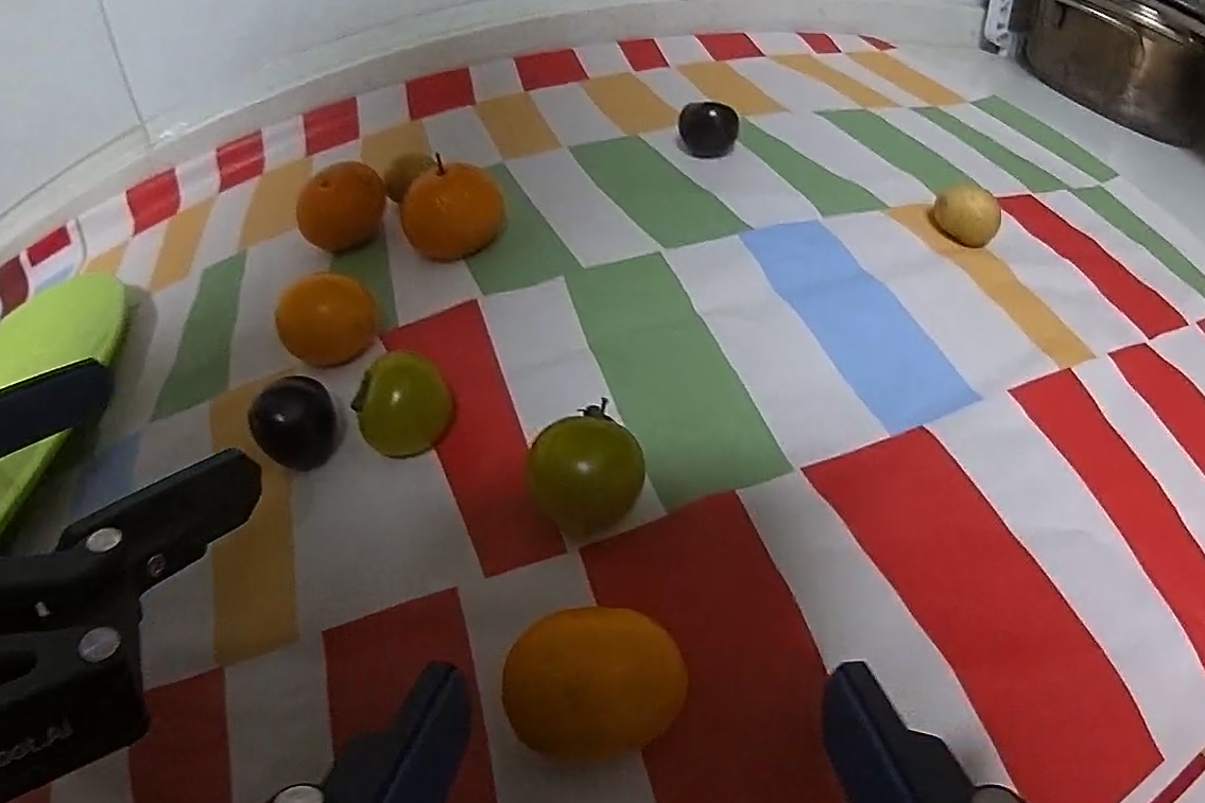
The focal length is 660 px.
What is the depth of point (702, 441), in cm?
17.7
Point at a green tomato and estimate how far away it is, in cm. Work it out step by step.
Pixel: (584, 473)
Opposite edges: (552, 422), (621, 521)
Size in the image = sqrt((621 - 552)^2 + (521 - 422)^2) = 121 px
Actual size ≈ 2.8 cm
Depth = focal length * actual size / size in the image = 660 * 2.8 / 121 = 15.3 cm
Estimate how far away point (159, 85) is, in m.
0.28
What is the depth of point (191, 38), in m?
0.26
